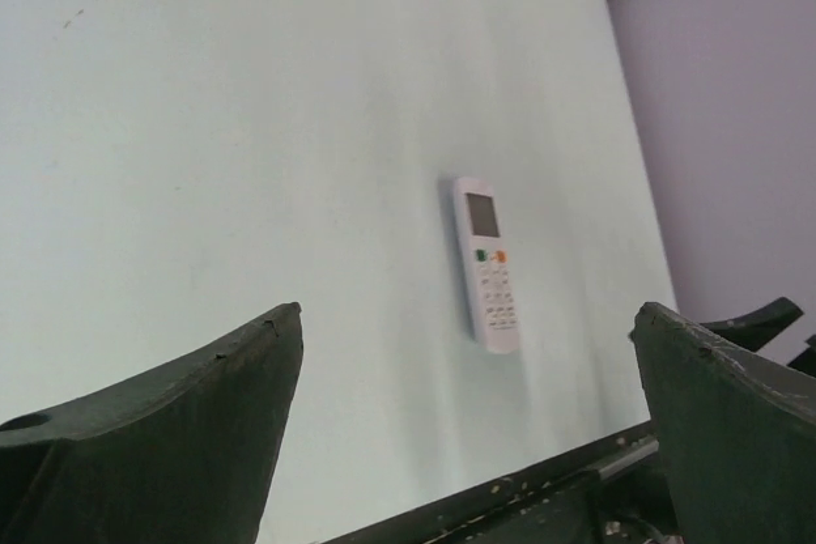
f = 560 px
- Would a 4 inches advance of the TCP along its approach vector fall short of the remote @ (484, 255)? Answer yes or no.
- Yes.
